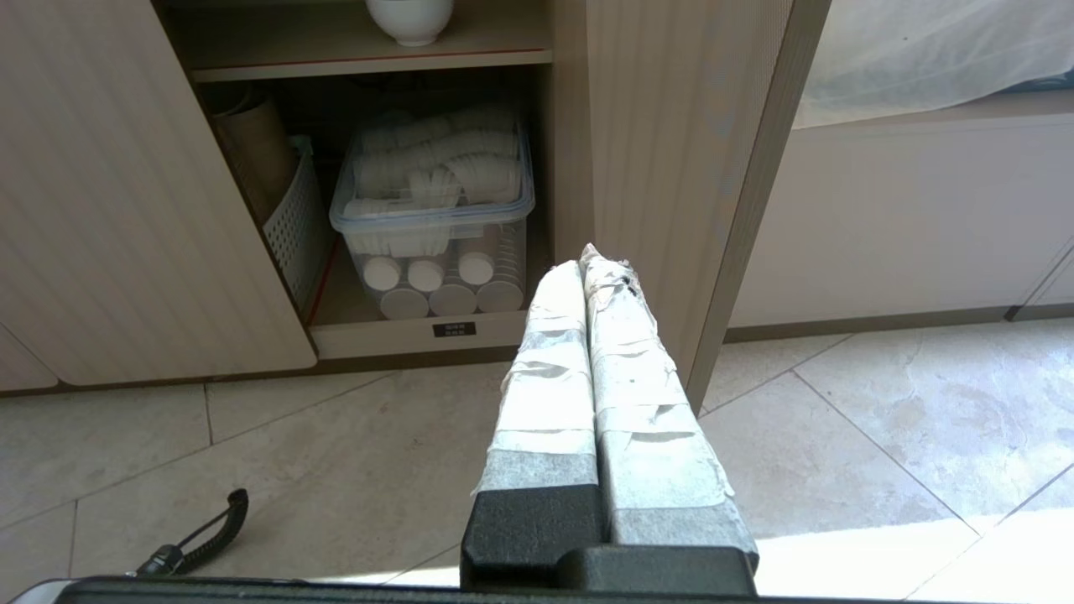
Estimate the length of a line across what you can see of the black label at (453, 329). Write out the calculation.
True size ~ 6.8 cm
Opposite edges: (434, 330), (475, 328)
Apparent size = sqrt((475 - 434)**2 + (330 - 328)**2) = 41 px
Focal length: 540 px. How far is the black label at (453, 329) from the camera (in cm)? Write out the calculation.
Distance = focal length * true size / apparent size = 540 * 6.8 / 41 = 89.6 cm
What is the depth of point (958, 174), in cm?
75.1
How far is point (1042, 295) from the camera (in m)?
0.963
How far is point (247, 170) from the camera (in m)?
0.848
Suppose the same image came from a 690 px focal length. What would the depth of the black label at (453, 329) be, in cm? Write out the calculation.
Distance = focal length * true size / apparent size = 690 * 6.8 / 41 = 114.4 cm
